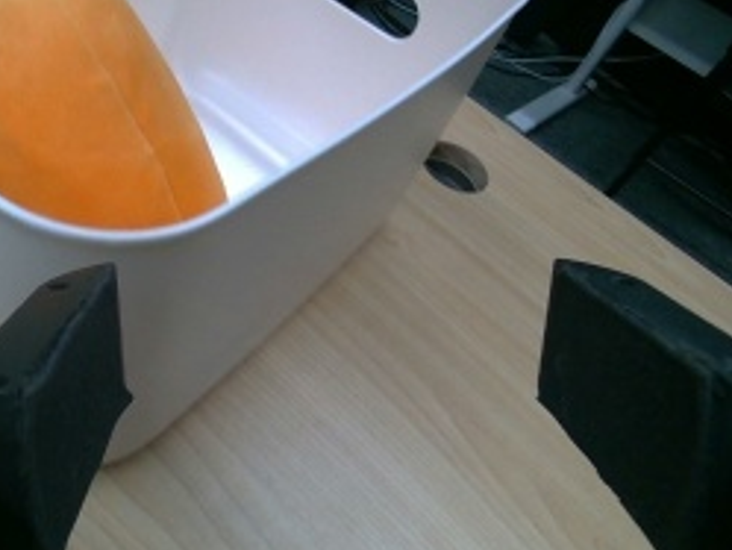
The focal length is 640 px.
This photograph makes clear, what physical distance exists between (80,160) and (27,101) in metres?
0.02

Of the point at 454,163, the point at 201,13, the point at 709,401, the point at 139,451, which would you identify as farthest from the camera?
the point at 454,163

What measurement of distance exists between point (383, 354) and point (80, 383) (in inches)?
9.77

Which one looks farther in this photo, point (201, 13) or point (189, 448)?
point (201, 13)

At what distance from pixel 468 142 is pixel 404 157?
0.21 m

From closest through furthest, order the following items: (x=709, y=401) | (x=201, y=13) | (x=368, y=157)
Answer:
1. (x=709, y=401)
2. (x=368, y=157)
3. (x=201, y=13)

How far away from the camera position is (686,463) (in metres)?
0.07

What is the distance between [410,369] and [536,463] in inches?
2.81

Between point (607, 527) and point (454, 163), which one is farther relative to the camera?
point (454, 163)

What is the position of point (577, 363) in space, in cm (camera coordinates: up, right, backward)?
(-1.2, 2.9, -9.5)

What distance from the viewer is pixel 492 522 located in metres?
0.29

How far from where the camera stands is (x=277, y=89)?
1.233 feet

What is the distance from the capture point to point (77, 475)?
0.07m

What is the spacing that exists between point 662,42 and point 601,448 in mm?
1824

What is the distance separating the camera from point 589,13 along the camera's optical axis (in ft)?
6.24

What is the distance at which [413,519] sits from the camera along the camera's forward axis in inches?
10.73

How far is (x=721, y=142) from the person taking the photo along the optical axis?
1884mm

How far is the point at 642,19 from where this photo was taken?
1686mm

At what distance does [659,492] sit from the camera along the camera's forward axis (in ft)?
0.26

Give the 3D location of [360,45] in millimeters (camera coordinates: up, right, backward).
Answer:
(124, -4, -343)

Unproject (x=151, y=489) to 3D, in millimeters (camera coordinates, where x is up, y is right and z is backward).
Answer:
(-82, -82, -237)

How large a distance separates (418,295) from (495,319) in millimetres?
45
